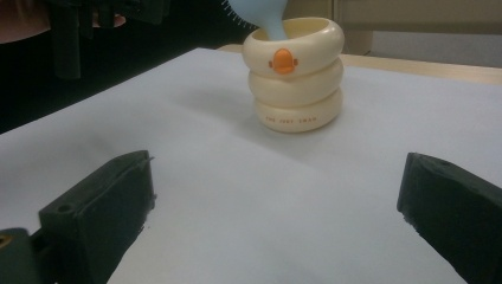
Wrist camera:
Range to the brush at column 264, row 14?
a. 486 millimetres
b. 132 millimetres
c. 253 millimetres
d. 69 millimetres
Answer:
c
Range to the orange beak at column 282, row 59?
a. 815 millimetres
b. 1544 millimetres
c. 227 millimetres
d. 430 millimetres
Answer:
c
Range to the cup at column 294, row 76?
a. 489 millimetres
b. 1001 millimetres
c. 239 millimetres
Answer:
c
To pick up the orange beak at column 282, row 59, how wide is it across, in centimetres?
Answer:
2.0 centimetres
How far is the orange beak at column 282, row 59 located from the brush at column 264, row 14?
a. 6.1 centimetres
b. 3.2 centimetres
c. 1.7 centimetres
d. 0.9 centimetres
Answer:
a
